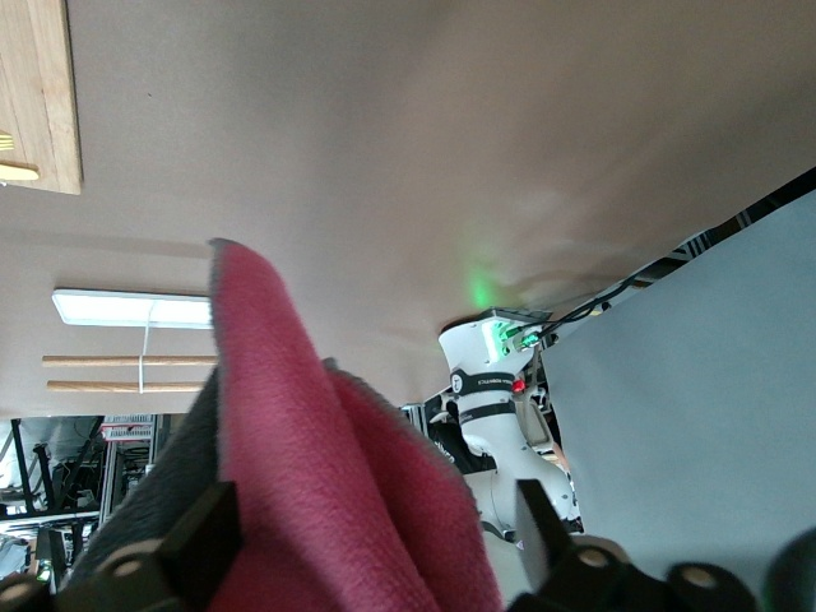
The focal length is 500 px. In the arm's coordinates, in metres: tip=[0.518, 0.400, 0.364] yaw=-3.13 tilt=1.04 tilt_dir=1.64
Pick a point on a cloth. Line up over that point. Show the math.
Cloth: pixel (330, 473)
Spot straight below the gripper: (378, 487)
Offset right in the image ≈ -0.014 m
Offset up in the image ≈ 0.017 m
Image right, in the arm's axes = (cos(yaw), sin(yaw)) = (cos(-3.13), sin(-3.13)) = (-1.000, -0.012)
Image up, in the arm's axes = (-sin(yaw), cos(yaw)) = (0.012, -1.000)
Move = offset right · image right + offset up · image up = -0.014 · (-1.000, -0.012) + 0.017 · (0.012, -1.000) = (0.014, -0.017) m
New position = tip + move = (0.518, 0.400) + (0.014, -0.017) = (0.532, 0.383) m
Length of the move = √(0.014² + (-0.017)²) = 0.022 m
Lined up before moving (within 0.02 m)? 0.022 ≥ 0.02, so no
